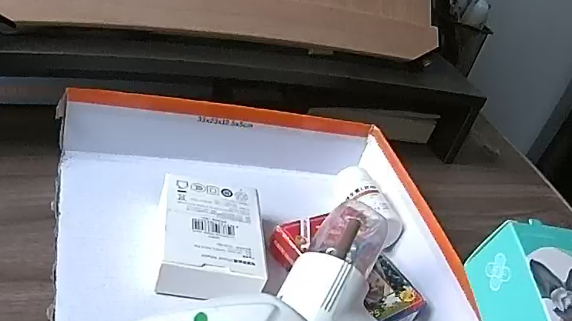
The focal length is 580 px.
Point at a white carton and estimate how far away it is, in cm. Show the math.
Position in the image: (211, 235)
Edge pixels: (162, 235), (264, 242)
Size in pixels = √((264 - 162)² + (242 - 235)²) = 102 px
Physical size ≈ 5.8 cm
Distance = focal length × physical size / size in pixels = 580 × 5.8 / 102 = 33.0 cm
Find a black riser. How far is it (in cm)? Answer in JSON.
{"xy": [170, 78], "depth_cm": 37.8}
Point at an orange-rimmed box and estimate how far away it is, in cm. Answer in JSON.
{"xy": [420, 212], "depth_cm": 35.6}
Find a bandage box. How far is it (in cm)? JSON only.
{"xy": [564, 301], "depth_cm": 17.0}
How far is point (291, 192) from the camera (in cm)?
40.9
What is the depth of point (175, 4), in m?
0.375
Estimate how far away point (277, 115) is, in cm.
40.0
